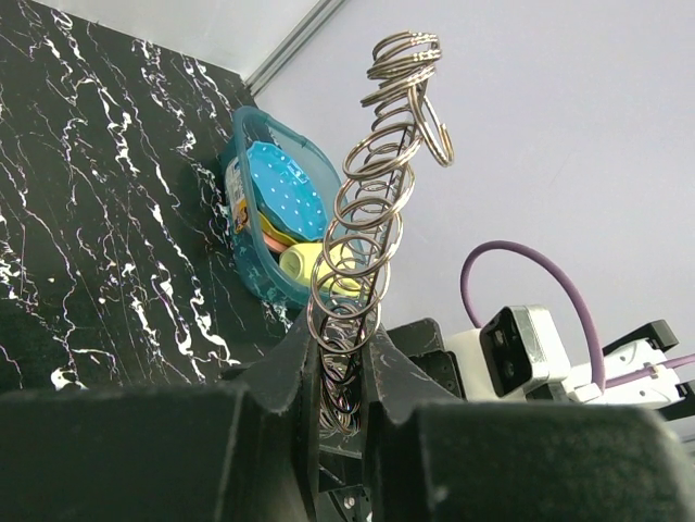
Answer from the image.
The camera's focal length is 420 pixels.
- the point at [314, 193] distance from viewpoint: 31.8 in
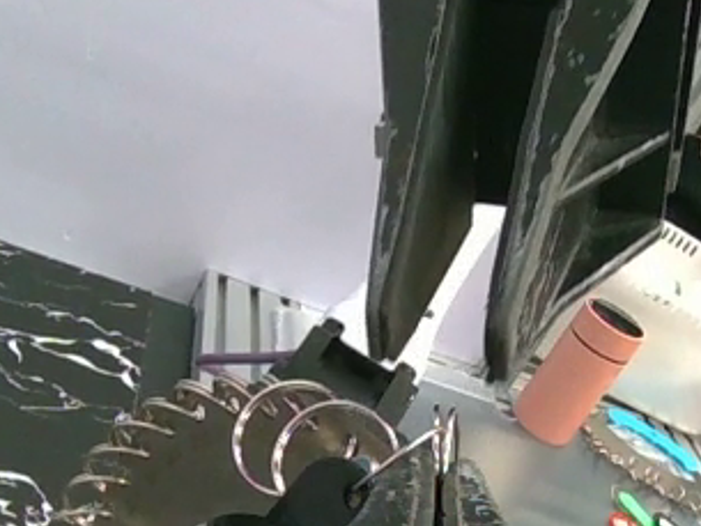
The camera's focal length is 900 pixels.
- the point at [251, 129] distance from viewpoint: 29.7 in
